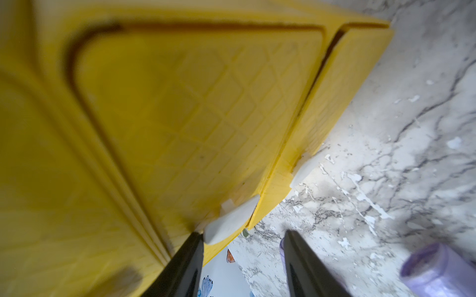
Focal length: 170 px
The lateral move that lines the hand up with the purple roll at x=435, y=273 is 12.3 centimeters right.
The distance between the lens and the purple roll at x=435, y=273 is 10.5 centimeters.
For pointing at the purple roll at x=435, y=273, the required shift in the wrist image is down.
